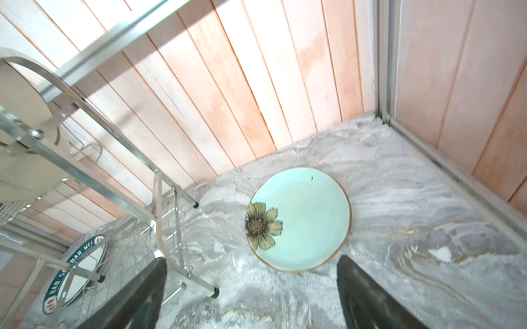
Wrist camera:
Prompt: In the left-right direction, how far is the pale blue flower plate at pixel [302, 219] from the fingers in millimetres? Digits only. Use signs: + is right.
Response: +94

